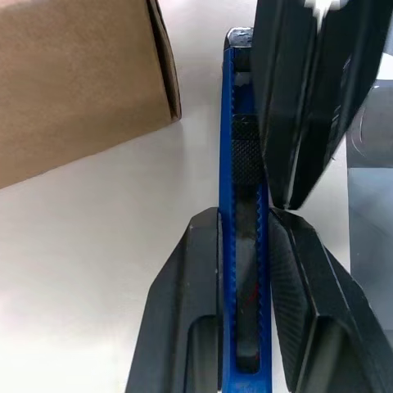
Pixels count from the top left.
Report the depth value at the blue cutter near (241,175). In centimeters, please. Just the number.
9.8
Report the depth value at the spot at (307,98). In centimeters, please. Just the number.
6.6
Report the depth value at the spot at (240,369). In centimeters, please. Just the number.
8.5
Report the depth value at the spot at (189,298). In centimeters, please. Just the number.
6.2
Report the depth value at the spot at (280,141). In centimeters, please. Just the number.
7.8
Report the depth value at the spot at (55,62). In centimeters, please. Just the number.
7.0
